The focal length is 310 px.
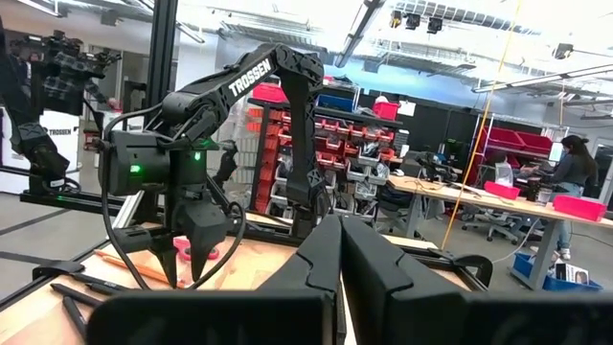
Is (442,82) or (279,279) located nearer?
(279,279)

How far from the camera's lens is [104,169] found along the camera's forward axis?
352 millimetres

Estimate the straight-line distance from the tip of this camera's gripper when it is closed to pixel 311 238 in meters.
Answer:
0.027

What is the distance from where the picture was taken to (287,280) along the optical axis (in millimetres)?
62

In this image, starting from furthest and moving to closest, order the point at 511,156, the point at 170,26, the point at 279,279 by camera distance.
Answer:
the point at 511,156, the point at 170,26, the point at 279,279

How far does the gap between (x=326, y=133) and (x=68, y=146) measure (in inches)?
96.06

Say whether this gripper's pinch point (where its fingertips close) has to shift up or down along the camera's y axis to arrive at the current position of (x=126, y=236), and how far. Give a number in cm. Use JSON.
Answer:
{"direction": "down", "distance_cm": 5.7}

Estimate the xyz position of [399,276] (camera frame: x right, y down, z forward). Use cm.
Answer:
(1.9, 2.1, 6.2)

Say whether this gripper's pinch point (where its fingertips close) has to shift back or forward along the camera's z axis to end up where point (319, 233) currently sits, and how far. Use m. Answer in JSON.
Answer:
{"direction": "back", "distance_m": 0.022}

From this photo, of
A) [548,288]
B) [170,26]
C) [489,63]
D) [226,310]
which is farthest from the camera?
[489,63]

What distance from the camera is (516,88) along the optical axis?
189.72 inches

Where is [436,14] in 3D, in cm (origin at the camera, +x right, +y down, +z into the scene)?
(148.1, -182.8, 354.7)

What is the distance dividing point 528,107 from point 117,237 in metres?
5.928

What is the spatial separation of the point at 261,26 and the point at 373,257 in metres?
5.078

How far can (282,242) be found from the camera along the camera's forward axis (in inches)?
27.40

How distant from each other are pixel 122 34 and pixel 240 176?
3.386 meters

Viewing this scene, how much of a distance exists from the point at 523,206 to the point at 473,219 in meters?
1.644

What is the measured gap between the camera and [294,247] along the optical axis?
695mm

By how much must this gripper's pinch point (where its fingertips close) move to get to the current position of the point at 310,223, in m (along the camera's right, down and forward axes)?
(-0.003, 0.094, 0.596)

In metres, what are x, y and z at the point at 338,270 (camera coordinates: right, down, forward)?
(0.007, 0.022, 0.071)

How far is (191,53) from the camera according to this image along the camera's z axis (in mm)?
4764

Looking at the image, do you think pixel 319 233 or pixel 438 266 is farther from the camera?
pixel 438 266

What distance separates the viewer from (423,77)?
15.848 ft

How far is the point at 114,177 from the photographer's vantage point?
346 mm

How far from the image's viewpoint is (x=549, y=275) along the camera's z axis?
253.7 centimetres

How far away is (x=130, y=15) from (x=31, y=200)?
478.9 centimetres

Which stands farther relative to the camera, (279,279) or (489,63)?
(489,63)
